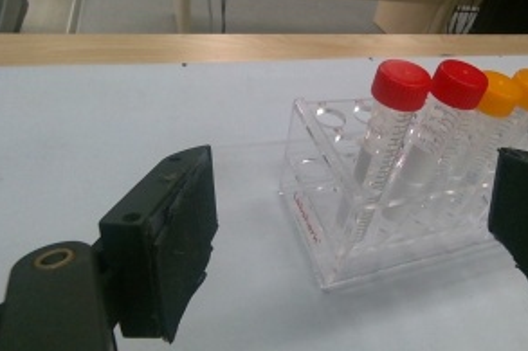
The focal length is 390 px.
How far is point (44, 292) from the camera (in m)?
0.06
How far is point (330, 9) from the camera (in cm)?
238.6
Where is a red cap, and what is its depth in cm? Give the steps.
Location: (402, 78)
Opposite edges: (375, 76), (426, 93)
Apparent size = √((426 − 375)² + (93 − 76)²) = 54 px
True size ≈ 2.0 cm
Distance from the camera = focal length × true size ÷ apparent size = 390 × 2.0 ÷ 54 = 14.4 cm
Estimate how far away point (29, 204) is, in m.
0.22
